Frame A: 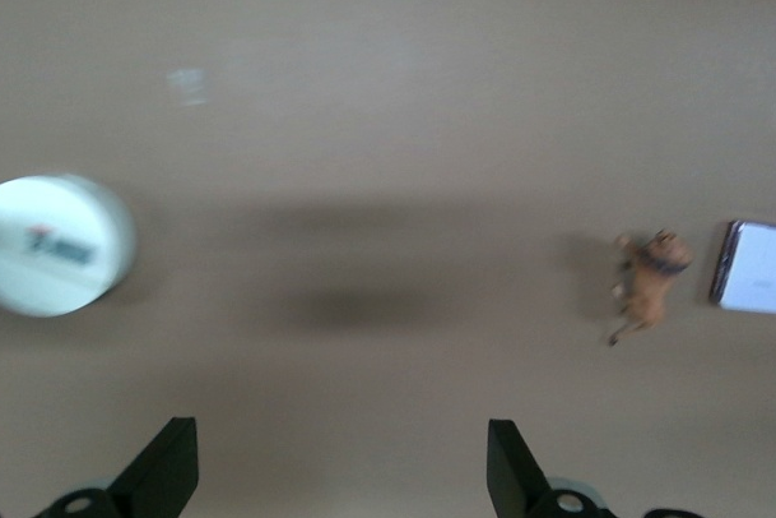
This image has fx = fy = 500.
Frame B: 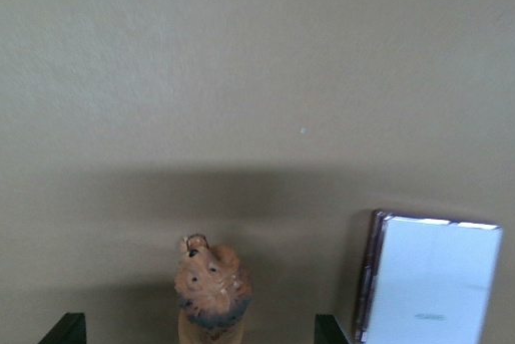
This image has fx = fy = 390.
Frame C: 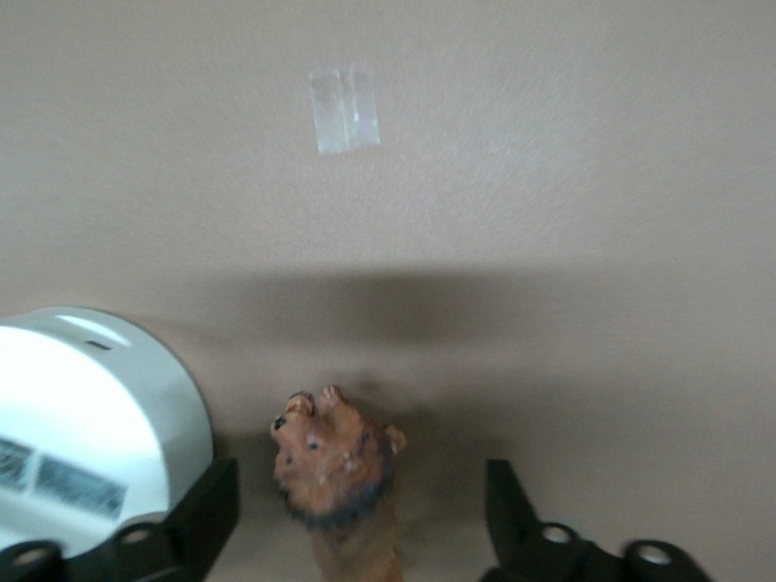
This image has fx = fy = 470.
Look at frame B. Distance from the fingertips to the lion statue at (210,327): 5 mm.
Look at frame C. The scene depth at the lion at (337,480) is 131 mm.
